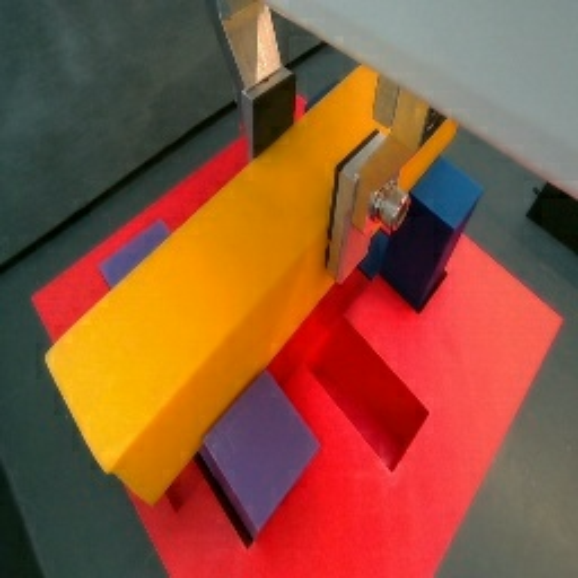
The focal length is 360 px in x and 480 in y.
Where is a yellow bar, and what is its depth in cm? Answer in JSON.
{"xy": [145, 373], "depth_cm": 9.8}
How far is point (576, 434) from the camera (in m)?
0.238
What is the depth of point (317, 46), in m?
0.439
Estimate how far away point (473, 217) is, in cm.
32.0
